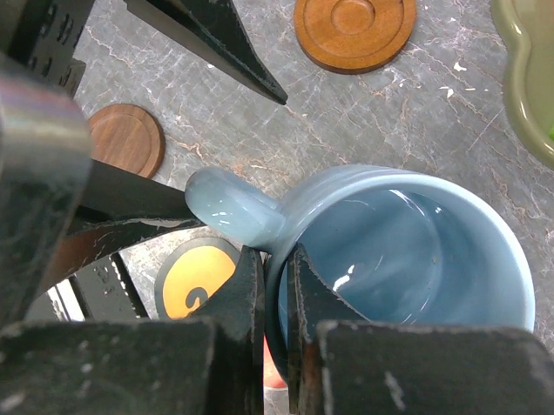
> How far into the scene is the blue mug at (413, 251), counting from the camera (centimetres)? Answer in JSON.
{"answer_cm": 18.4}
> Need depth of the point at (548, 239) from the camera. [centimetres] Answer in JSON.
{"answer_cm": 29.7}
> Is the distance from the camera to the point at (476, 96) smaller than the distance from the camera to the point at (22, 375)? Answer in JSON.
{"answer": false}
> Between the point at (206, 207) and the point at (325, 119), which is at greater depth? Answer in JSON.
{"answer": "point at (325, 119)"}
